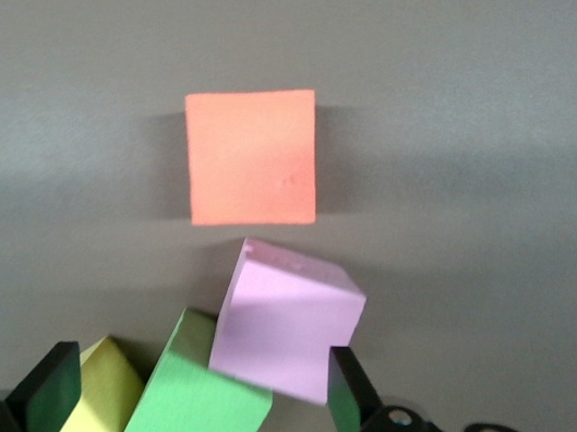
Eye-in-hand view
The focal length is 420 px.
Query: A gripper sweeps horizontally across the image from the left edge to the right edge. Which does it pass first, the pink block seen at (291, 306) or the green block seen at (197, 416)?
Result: The green block
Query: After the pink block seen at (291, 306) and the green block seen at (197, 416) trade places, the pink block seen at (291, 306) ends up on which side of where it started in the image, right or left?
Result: Left
